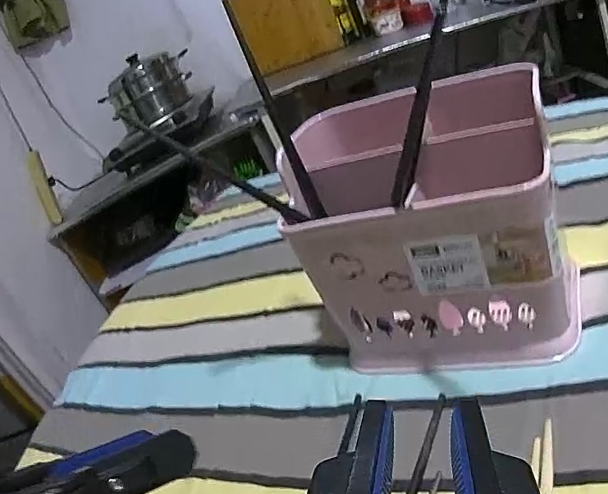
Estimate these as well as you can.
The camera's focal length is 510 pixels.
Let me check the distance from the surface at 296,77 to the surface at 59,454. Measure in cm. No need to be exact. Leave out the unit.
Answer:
117
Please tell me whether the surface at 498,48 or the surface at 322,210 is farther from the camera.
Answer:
surface at 498,48
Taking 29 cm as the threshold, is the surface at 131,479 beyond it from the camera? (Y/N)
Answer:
N
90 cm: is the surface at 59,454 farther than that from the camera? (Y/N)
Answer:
N
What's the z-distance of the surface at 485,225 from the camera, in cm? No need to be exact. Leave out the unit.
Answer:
22
